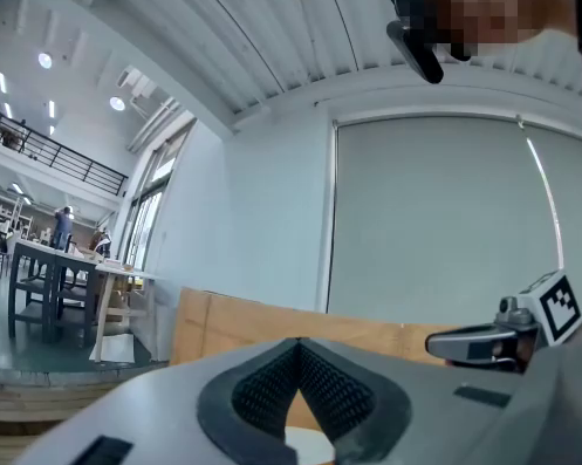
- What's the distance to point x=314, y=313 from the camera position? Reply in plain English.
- From the viewpoint of this photo, point x=314, y=313 is 84.4 cm away.
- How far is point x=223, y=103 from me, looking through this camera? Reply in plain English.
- The photo places point x=223, y=103 at a depth of 165.6 cm.
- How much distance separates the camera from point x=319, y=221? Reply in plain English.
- The depth of point x=319, y=221 is 104.7 cm.
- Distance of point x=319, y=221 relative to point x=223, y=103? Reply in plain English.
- Going straight from point x=223, y=103 to point x=319, y=221 covers 174.3 cm.
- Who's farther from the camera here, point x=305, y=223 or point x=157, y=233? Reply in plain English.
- Between point x=305, y=223 and point x=157, y=233, the more distant from the lens is point x=157, y=233.
